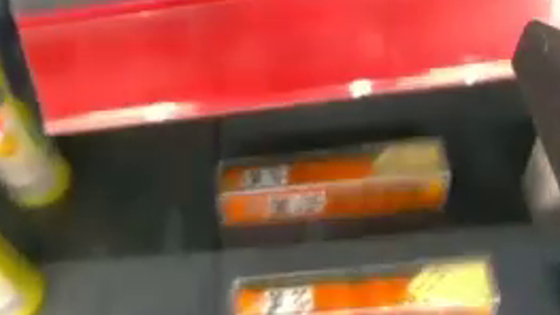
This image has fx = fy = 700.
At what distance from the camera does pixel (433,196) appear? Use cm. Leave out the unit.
60.1

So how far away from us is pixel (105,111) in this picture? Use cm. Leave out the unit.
22.0

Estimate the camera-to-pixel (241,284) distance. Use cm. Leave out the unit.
55.4

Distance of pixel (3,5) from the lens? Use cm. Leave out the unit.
20.8

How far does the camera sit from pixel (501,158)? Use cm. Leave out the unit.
62.8

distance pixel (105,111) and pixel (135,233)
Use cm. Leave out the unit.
41.3

